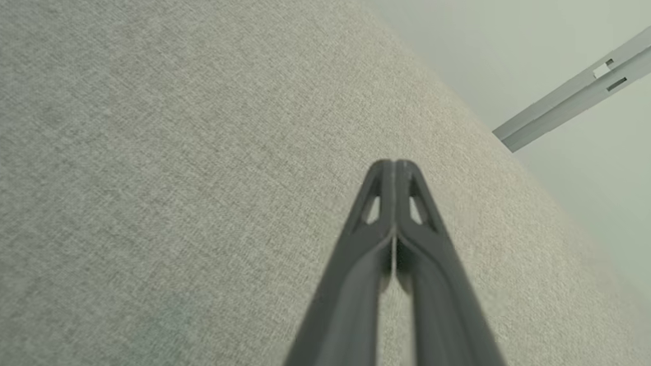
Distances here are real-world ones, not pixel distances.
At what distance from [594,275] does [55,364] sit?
0.46 meters

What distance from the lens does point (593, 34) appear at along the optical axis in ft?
1.95

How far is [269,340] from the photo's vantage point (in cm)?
16.9

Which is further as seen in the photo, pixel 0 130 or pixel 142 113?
pixel 142 113

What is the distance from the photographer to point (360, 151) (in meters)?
0.25

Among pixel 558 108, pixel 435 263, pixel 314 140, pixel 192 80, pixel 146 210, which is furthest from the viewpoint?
pixel 558 108

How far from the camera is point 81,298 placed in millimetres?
141

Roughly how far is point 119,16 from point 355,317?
19.4 centimetres

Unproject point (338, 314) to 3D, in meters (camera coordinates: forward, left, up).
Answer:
(0.064, -0.002, -0.020)

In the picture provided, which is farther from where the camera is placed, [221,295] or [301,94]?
[301,94]

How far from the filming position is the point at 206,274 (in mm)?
166

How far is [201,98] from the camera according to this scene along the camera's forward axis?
0.20 metres

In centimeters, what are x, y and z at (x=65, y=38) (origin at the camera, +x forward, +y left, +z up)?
(17.5, 10.9, 6.1)

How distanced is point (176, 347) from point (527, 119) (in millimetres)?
749

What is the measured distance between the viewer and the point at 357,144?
0.836 feet

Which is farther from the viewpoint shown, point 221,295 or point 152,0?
point 152,0

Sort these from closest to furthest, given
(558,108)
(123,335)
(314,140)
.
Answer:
(123,335), (314,140), (558,108)

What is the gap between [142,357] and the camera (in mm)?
144

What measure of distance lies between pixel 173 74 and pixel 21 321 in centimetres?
11.6

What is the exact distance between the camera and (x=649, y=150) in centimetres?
68.6

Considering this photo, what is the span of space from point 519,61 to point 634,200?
403 mm

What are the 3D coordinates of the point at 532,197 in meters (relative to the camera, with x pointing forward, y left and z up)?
(0.409, -0.221, -0.017)

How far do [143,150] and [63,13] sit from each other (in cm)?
7.2
